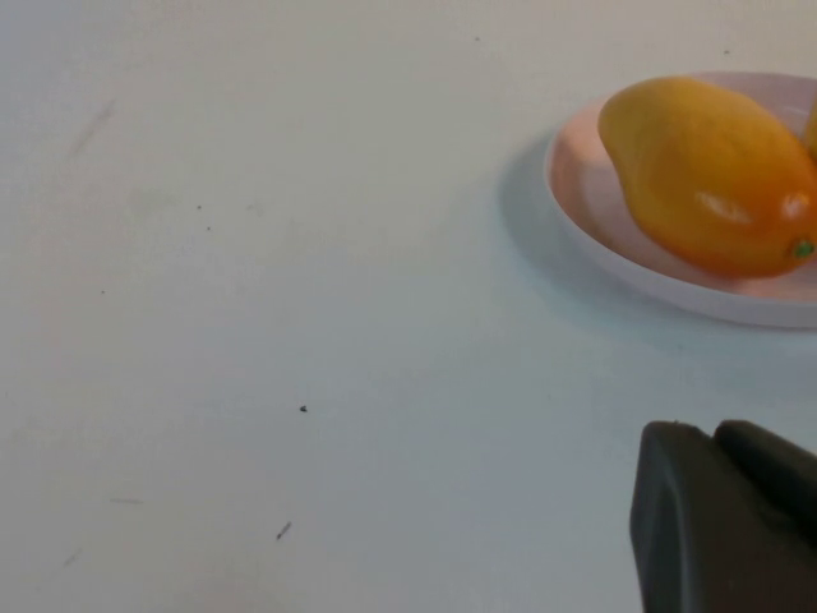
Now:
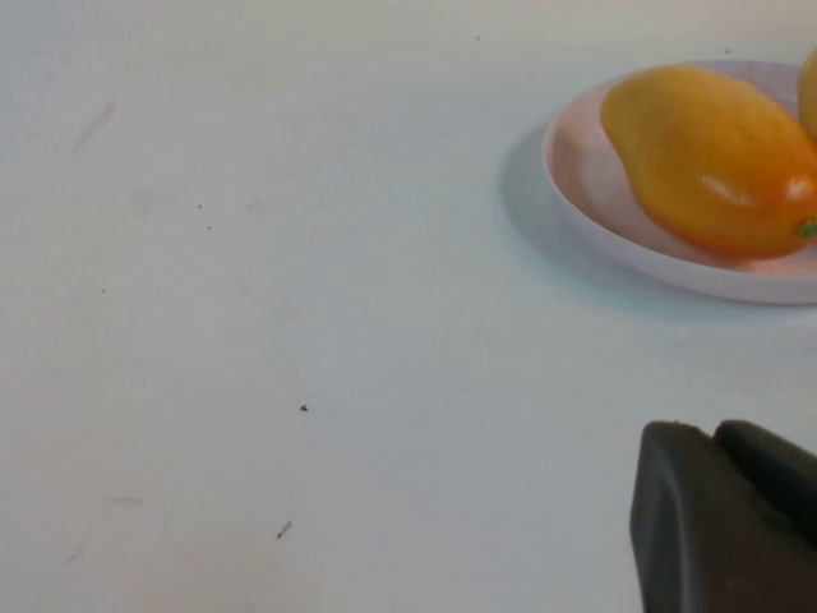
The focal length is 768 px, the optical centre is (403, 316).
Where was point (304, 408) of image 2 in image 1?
[303, 409]
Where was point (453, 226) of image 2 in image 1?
[451, 235]
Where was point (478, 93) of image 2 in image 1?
[477, 104]
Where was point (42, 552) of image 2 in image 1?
[39, 550]
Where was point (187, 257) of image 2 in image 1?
[186, 259]
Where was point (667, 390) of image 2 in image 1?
[659, 401]
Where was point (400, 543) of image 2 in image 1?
[395, 547]
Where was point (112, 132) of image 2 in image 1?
[113, 133]
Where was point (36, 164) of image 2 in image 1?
[36, 163]
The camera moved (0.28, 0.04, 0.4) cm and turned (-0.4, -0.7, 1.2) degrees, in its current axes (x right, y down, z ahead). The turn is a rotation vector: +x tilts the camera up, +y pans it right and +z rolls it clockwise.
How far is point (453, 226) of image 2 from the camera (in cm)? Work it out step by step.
Match in image 1: (451, 235)
Lens distortion: small
With the camera's turn undone = (451, 235) rotated by (0.4, 0.7, -1.2) degrees = (459, 228)
Parallax in x = 459 - 453 = 6 px, too small to triangulate
Estimated depth ~ 37.8 cm
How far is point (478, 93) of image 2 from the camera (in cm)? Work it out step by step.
Match in image 1: (477, 104)
Lens distortion: small
With the camera's turn undone = (477, 104) rotated by (0.4, 0.7, -1.2) degrees = (482, 96)
Parallax in x = 482 - 478 = 4 px, too small to triangulate
Estimated depth ~ 48.0 cm
